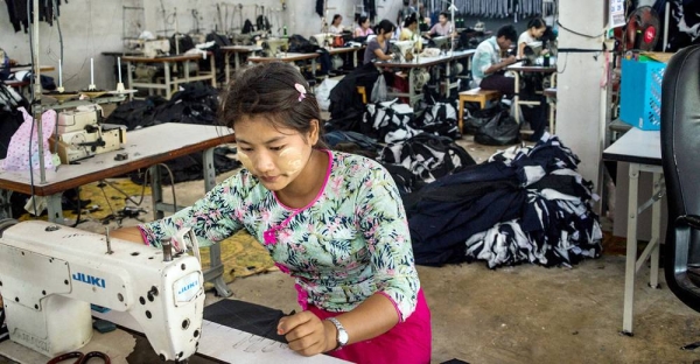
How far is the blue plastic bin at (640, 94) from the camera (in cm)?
303.3
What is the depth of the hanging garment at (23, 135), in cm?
258.2
